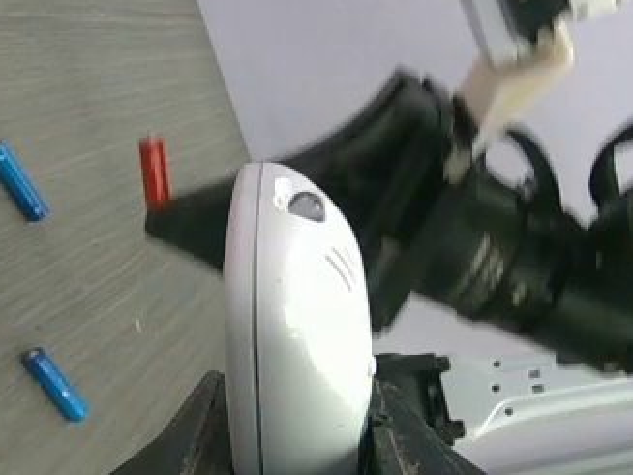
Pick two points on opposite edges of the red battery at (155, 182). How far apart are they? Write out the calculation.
Actual size ≈ 2.7 cm
Edge pixels: (150, 139), (159, 208)
Apparent size = sqrt((159 - 150)^2 + (208 - 139)^2) = 70 px
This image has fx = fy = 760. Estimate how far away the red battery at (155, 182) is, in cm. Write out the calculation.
Depth = focal length * actual size / apparent size = 760 * 2.7 / 70 = 29.3 cm
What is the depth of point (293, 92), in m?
0.782
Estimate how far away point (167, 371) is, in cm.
48.4
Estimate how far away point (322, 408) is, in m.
0.099
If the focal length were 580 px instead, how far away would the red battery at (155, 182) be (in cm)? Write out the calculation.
Depth = focal length * actual size / apparent size = 580 * 2.7 / 70 = 22.4 cm
